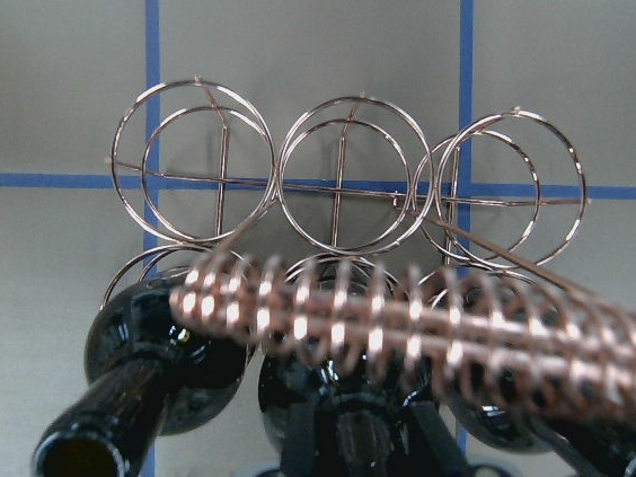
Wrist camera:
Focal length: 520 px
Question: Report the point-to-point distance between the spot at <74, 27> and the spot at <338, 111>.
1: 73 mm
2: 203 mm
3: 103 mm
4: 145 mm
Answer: 2: 203 mm

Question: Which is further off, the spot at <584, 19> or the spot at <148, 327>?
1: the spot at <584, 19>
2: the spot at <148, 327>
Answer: 1: the spot at <584, 19>

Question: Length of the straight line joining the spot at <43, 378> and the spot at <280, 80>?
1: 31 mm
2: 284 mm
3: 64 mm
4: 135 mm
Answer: 2: 284 mm

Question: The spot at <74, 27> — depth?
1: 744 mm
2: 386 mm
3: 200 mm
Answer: 2: 386 mm

